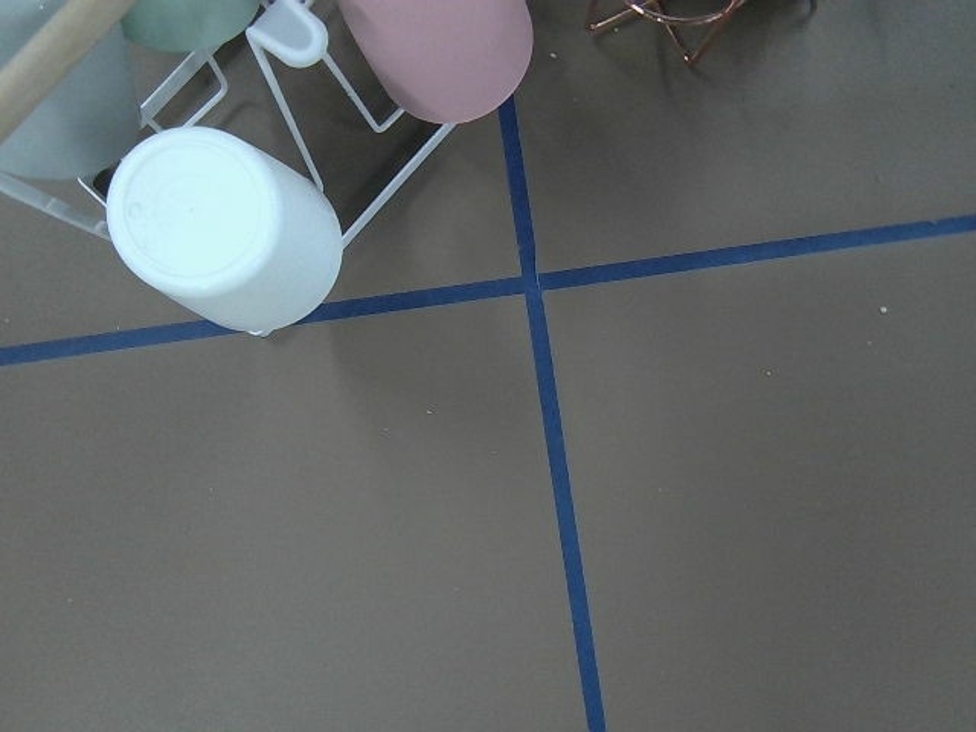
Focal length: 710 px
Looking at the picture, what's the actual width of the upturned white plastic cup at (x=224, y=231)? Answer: 6.0 cm.
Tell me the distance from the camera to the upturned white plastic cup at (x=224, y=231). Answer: 23.4 cm.
